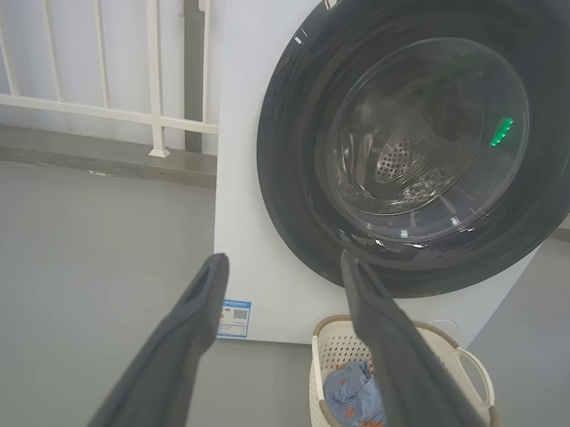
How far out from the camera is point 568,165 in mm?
408

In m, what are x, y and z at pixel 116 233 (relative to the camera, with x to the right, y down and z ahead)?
(-0.537, 0.064, 0.932)

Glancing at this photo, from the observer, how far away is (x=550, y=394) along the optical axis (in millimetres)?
635

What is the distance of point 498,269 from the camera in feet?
1.589

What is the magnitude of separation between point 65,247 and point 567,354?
4.837 ft

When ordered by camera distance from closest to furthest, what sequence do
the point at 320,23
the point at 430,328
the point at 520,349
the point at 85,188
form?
the point at 320,23 < the point at 430,328 < the point at 520,349 < the point at 85,188

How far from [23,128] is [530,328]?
2.187m

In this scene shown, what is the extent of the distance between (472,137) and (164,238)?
2.859ft

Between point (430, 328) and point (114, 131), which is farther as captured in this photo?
point (114, 131)

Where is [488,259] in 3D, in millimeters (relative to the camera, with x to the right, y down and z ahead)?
(349, 79, 480)

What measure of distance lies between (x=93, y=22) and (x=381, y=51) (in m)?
1.244

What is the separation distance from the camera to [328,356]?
0.595 meters

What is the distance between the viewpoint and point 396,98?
1.435ft

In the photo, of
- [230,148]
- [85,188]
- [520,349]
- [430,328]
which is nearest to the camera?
[230,148]

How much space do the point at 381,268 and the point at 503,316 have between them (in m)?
0.678

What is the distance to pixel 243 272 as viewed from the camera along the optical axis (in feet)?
1.759

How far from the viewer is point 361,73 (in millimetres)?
394

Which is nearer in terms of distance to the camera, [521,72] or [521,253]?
[521,72]

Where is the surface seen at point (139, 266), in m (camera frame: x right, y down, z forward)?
(-0.406, 0.149, 0.813)

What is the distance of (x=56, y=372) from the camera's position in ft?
1.710

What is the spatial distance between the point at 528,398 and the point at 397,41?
0.819 m

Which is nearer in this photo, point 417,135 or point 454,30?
point 454,30

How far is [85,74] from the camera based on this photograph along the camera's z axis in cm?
121.1
